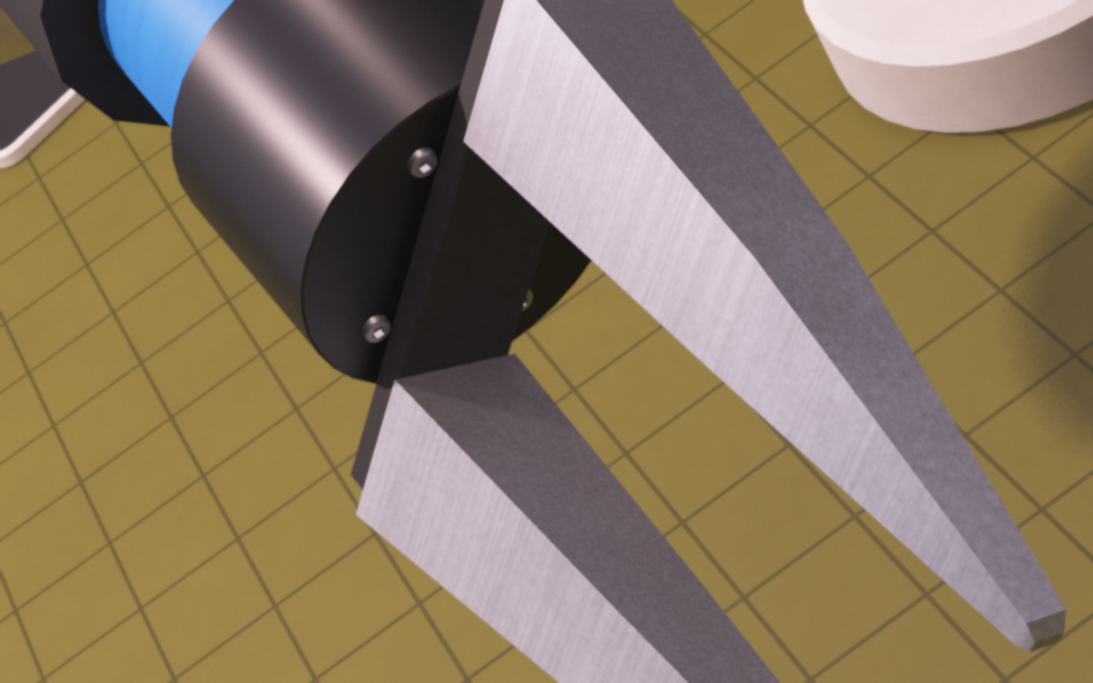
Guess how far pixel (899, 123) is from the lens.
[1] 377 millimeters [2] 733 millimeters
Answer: [2] 733 millimeters
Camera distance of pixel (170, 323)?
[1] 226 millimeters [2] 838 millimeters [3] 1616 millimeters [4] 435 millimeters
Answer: [2] 838 millimeters
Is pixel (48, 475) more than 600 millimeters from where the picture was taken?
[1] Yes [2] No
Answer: [1] Yes
